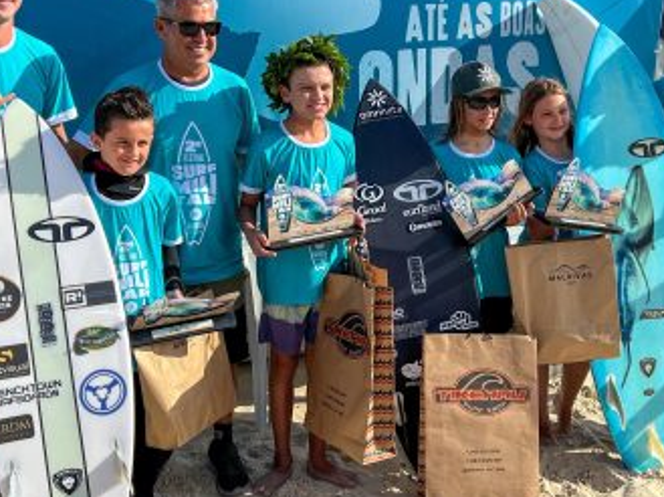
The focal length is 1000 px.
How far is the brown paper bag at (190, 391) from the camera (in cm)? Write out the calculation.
Edges: (158, 342), (173, 451)
Actual size ~ 30.3 cm
Size in pixels = sqrt((173 - 158)**2 + (451 - 342)**2) = 110 px
Distance from the camera = focal length * actual size / size in pixels = 1000 * 30.3 / 110 = 275.5 cm
